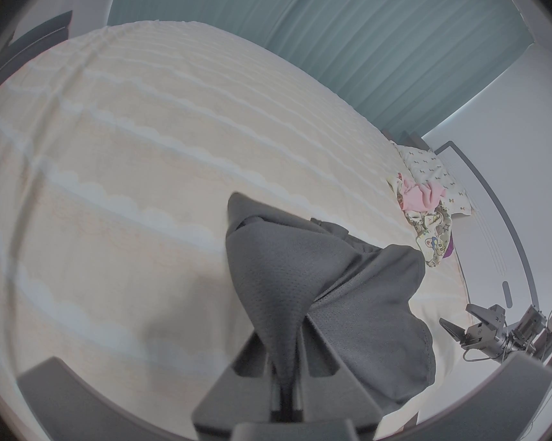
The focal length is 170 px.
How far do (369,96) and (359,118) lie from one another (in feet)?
2.157

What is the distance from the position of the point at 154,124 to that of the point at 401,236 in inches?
17.25

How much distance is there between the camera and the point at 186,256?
10.0 centimetres

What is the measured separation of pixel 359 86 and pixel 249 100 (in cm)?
142.8

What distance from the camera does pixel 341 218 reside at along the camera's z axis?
8.18 inches

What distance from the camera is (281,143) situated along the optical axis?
0.721 ft

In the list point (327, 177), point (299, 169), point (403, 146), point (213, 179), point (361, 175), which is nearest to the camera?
point (213, 179)

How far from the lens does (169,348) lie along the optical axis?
6.9 cm

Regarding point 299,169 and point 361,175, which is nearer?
point 299,169

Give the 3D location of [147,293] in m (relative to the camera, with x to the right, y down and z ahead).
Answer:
(-0.075, 0.041, 0.078)

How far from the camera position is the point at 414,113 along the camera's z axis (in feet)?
3.649

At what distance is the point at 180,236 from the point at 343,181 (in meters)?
0.247

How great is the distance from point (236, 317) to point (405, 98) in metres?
1.882

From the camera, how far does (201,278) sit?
0.099 m

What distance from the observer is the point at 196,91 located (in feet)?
0.617

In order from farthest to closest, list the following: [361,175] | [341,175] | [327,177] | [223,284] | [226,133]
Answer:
[361,175]
[341,175]
[327,177]
[226,133]
[223,284]

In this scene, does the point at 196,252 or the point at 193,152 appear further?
the point at 193,152

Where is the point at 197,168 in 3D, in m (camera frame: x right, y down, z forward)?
(-0.069, -0.045, 0.135)

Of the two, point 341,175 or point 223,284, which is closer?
point 223,284

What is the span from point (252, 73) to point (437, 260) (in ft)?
2.278

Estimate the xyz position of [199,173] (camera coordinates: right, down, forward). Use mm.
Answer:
(-66, -40, 135)

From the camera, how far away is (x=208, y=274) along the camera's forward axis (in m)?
0.102

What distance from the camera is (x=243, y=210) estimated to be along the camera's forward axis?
123 mm
